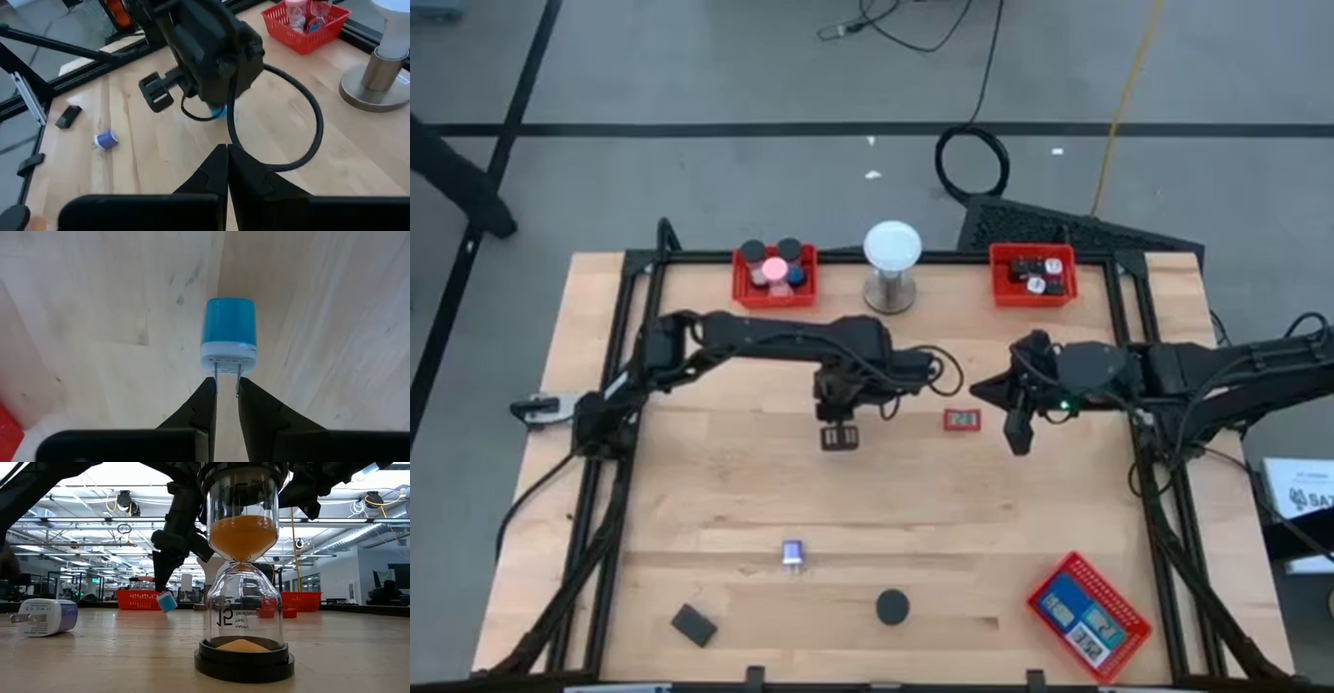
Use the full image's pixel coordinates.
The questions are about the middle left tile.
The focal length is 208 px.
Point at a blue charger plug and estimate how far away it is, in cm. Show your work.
Pixel: (230, 332)
Edges: (228, 297), (228, 373)
Apparent size = 373 − 297 = 76 px
Physical size ≈ 4.1 cm
Depth = focal length × physical size / apparent size = 208 × 4.1 / 76 = 11.2 cm
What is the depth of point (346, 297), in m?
0.130
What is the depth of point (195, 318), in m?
0.145
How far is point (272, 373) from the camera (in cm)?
17.4
